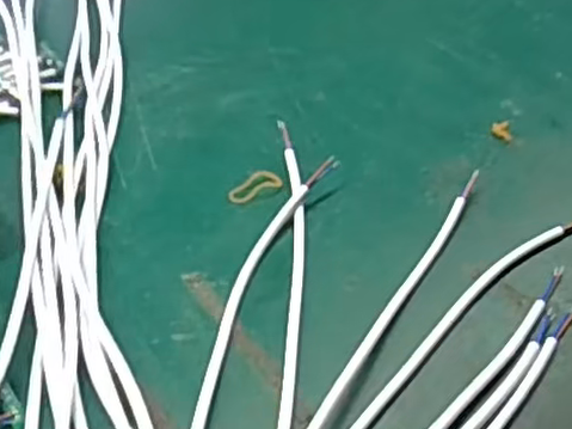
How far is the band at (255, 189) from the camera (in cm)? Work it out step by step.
Opposite edges: (227, 198), (280, 177)
Actual span ≈ 3.9 cm
Apparent span = √((280 − 227)² + (198 − 177)²) = 57 px
Focal length ≈ 770 px
Distance = focal length × actual span / apparent span = 770 × 3.9 / 57 = 52.7 cm
